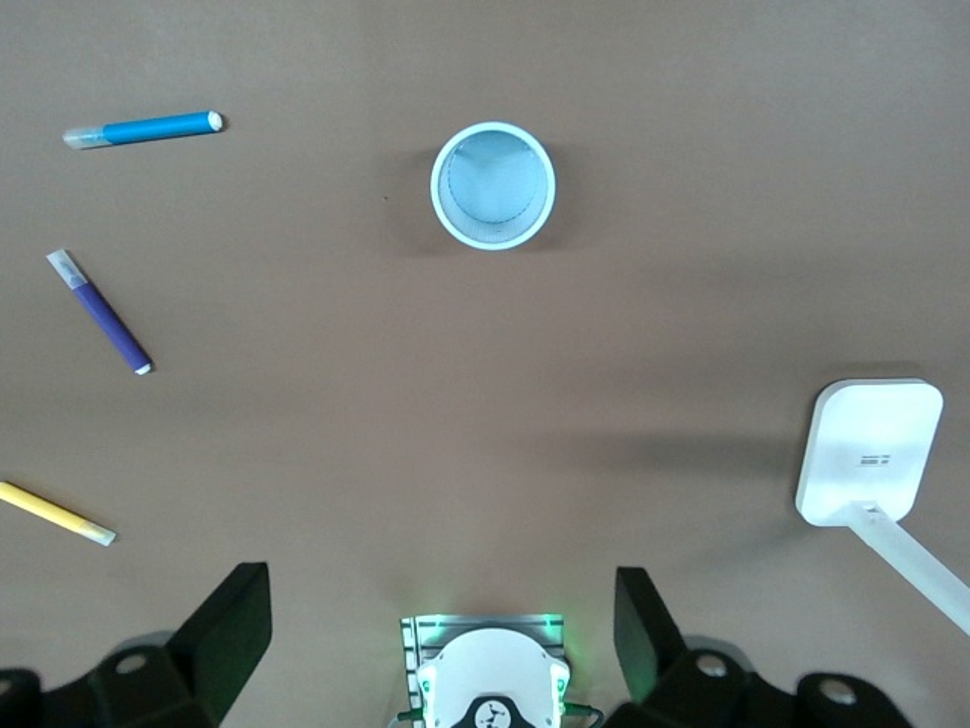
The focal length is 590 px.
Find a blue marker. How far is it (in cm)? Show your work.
Pixel: (88, 296)
Endpoints: (54, 252), (147, 371)
Span in pixels = √((147 − 54)² + (371 − 252)²) = 151 px
True span ≈ 13.4 cm
Depth = focal length × true span ÷ span in pixels = 590 × 13.4 ÷ 151 = 52.4 cm
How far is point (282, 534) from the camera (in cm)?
66.3
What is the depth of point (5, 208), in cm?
52.9
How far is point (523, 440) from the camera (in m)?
0.615
